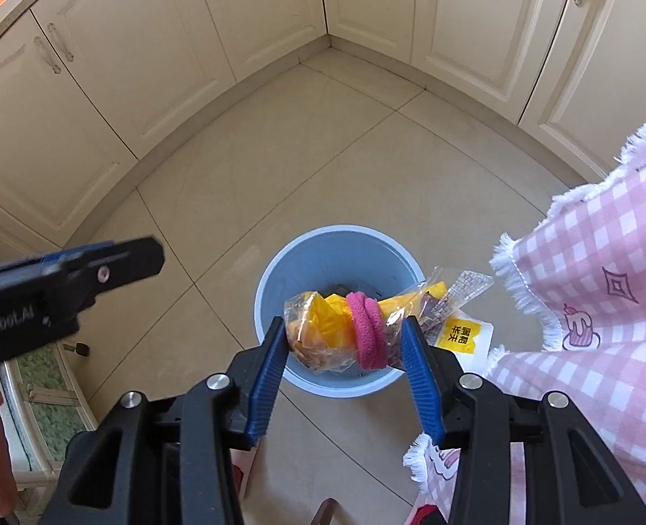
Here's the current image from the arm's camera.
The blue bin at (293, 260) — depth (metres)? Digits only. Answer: 0.478
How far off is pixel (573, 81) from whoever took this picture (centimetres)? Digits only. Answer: 43.6
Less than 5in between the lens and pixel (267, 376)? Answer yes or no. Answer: Yes.
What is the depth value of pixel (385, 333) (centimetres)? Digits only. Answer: 12.3
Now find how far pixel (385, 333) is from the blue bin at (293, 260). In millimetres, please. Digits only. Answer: 363
